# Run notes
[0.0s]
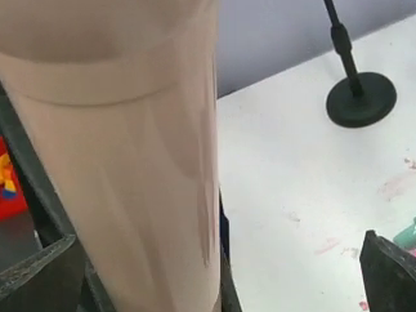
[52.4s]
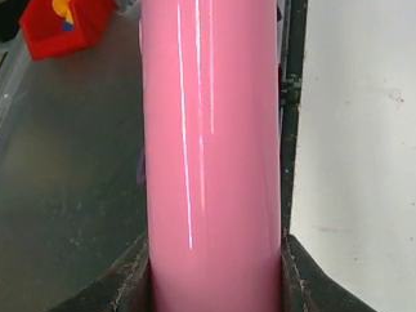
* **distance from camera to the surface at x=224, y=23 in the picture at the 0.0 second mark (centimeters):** 90.2
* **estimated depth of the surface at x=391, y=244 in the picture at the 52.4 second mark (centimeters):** 41.6
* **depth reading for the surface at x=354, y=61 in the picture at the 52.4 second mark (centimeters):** 55.7
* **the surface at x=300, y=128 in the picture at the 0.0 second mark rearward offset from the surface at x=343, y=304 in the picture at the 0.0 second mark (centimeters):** 22.3
